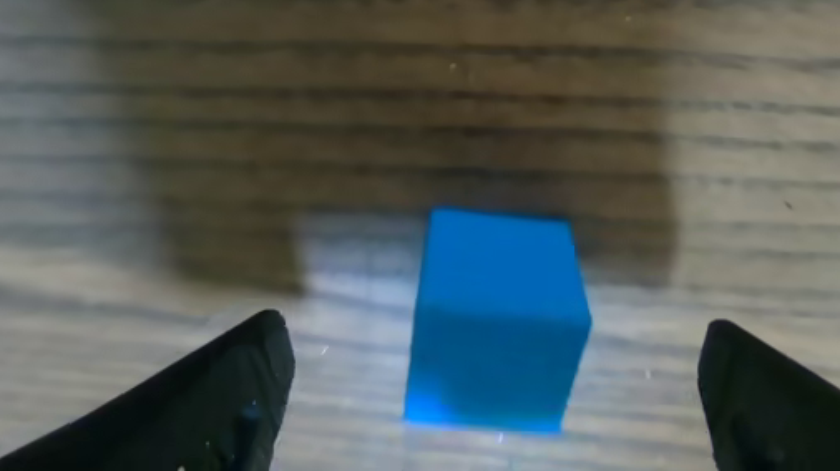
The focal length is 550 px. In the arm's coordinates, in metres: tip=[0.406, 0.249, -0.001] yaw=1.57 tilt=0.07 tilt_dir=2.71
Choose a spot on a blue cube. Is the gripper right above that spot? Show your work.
Blue cube: at (498, 320)
Going straight down, the gripper lands at: (494, 344)
Offset right in the picture ≈ 0.000 m
Offset up in the picture ≈ 0.017 m
Picture right, in the arm's axes = (cos(yaw), sin(yaw)) = (cos(1.57), sin(1.57)) = (0.001, 1.000)
Picture up, in the arm's axes = (-sin(yaw), cos(yaw)) = (-1.000, 0.001)
Move = offset right × picture right + offset up × picture up = 0.000 × (0.001, 1.000) + 0.017 × (-1.000, 0.001) = (-0.017, 0.000) m
Goal = tip + move = (0.406, 0.249) + (-0.017, 0.000) = (0.389, 0.249) m
Distance to move = √((-0.017)² + 0.000²) = 0.017 m
Lined up (within 0.02 m)? 0.017 < 0.02, so yes
